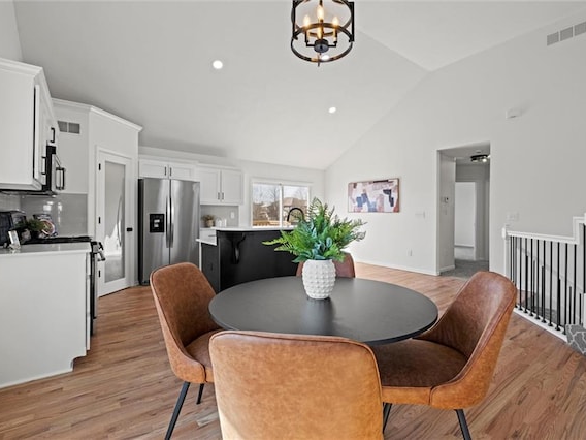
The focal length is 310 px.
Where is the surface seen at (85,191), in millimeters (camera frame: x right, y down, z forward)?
(-2763, -378, 4302)

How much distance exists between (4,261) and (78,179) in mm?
2417

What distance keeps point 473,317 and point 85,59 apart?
5.15m

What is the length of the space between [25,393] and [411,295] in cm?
251

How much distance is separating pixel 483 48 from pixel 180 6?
14.9 ft

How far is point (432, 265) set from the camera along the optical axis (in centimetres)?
578

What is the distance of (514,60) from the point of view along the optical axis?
15.0 feet

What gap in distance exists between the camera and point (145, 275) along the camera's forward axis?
5039 mm

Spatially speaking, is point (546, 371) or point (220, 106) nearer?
point (546, 371)

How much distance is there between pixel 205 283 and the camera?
1921 millimetres

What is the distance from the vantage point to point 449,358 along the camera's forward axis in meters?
1.44

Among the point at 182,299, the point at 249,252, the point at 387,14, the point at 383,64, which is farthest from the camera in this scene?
the point at 383,64

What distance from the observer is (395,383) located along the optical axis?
123 centimetres

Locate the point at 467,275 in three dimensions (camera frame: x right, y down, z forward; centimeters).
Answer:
(327, 103, 567)

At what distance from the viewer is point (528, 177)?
4.45 meters

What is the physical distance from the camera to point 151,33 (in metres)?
4.07

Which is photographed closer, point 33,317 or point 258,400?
point 258,400

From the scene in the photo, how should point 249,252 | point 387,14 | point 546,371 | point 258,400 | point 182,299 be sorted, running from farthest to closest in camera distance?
point 387,14 → point 249,252 → point 546,371 → point 182,299 → point 258,400

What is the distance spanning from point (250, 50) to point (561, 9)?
165 inches

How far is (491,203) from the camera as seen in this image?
497 centimetres

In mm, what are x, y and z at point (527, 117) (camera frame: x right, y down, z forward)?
(3476, -1518, 4451)

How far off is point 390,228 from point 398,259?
0.69 m

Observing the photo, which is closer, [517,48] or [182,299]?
[182,299]
